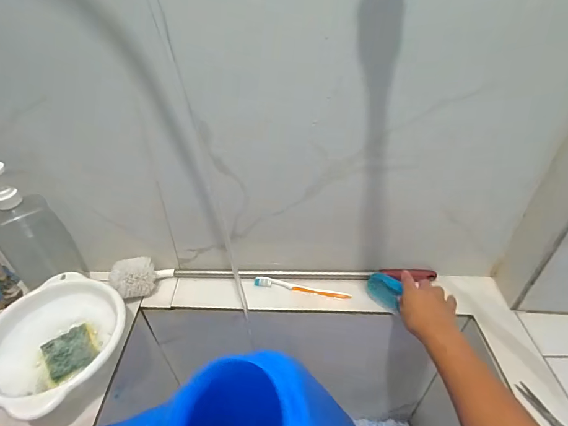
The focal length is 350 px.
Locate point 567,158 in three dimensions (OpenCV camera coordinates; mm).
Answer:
(381, -73, 508)

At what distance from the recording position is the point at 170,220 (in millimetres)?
614

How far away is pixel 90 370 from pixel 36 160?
1.094ft

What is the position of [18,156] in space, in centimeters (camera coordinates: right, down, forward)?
(-41.3, -8.8, 51.9)

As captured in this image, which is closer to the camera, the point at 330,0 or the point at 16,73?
the point at 330,0

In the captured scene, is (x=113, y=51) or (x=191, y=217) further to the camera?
(x=191, y=217)

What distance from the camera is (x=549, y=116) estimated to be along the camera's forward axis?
0.521 m

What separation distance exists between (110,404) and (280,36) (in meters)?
0.573

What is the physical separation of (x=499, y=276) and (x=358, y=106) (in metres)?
0.412

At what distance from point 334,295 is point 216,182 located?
293 mm

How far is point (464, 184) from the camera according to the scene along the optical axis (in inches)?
23.01

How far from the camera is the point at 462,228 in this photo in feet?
2.088

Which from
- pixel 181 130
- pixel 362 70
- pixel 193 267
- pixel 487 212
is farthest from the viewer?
pixel 193 267

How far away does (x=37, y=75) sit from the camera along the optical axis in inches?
19.21

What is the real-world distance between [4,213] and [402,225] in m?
0.631

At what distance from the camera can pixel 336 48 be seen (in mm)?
439

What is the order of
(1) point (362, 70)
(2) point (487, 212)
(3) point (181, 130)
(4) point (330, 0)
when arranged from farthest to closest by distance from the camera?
1. (2) point (487, 212)
2. (3) point (181, 130)
3. (1) point (362, 70)
4. (4) point (330, 0)

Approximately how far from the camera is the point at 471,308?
0.632m

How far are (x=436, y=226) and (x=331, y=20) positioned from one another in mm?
385

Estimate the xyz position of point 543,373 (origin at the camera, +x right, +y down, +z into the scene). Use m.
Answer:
(0.376, 0.234, 0.546)

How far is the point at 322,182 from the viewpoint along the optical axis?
56.2cm

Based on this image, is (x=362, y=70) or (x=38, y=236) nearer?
(x=362, y=70)

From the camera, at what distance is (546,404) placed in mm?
514
